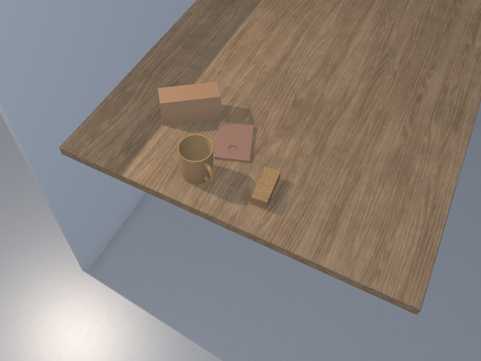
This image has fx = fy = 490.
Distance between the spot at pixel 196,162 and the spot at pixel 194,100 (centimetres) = 21
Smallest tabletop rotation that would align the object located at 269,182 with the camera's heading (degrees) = 18
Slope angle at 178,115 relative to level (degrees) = 90
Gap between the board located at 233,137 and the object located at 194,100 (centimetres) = 2
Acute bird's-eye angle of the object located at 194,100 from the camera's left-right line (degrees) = 11
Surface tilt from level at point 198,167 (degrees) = 89
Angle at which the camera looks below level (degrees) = 55
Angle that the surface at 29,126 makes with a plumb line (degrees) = 0
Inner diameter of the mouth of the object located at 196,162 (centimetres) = 8
